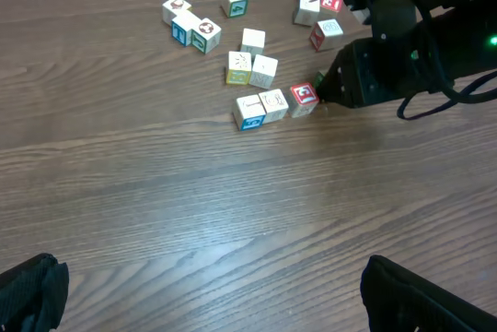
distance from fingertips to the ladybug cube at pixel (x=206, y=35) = 37.9cm
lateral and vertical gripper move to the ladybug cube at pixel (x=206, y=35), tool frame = 0.3cm right / 5.4cm up
